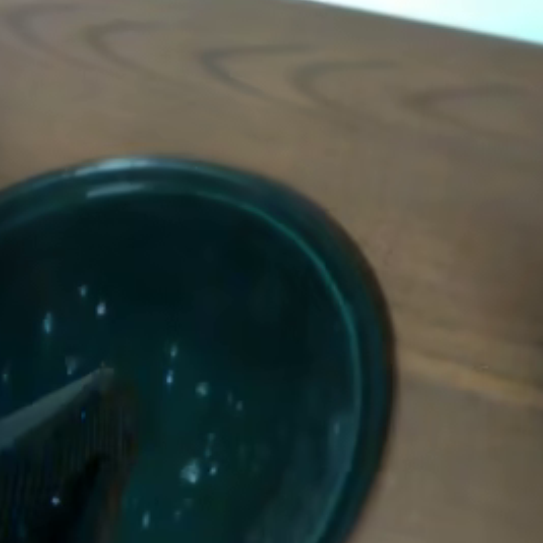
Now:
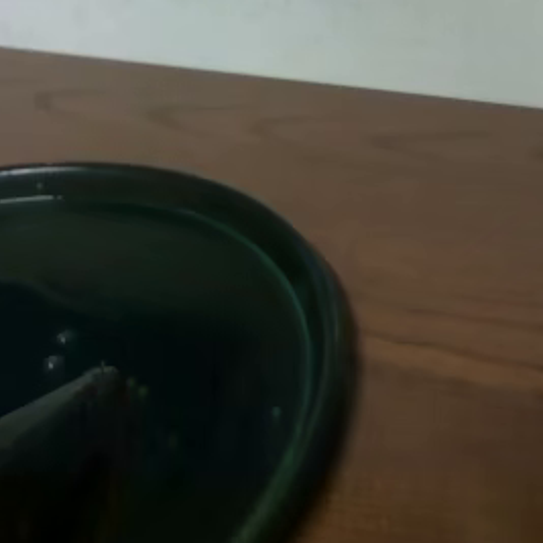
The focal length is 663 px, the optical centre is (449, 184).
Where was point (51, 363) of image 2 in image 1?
[169, 377]
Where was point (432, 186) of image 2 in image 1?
[460, 167]
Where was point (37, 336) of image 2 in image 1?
[152, 347]
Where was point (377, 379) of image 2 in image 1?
[410, 391]
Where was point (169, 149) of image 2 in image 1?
[222, 113]
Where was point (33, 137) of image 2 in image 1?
[97, 93]
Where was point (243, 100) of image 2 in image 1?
[282, 37]
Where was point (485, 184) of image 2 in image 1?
[508, 164]
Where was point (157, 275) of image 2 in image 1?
[233, 282]
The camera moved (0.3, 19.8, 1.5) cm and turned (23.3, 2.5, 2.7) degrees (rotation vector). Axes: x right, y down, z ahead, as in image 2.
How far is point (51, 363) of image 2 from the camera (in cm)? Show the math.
Match in image 1: (169, 377)
Lens distortion: small
With the camera's turn undone = (169, 377) rotated by (-23.3, -2.5, -2.7) degrees = (77, 760)
Shift in y = 760 - 363 = 397 px
Pixels from centre = 760 - 184 = 576 px
Depth = (focal length * move down - pixels from centre * move ahead) / shift = (663 * 19.8 - 576 * 1.5) / 397 = (13127.4 - 864) / 397 = 12263.4 / 397 = 30.9 cm
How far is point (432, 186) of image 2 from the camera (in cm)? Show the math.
Match in image 1: (460, 167)
Lens distortion: small
With the camera's turn undone = (460, 167) rotated by (-23.3, -2.5, -2.7) degrees = (436, 450)
Shift in y = 450 - 186 = 264 px
Pixels from centre = 450 - 184 = 266 px
Depth = (focal length * move down - pixels from centre * move ahead) / shift = (663 * 19.8 - 266 * 1.5) / 264 = (13127.4 - 399) / 264 = 12728.4 / 264 = 48.2 cm
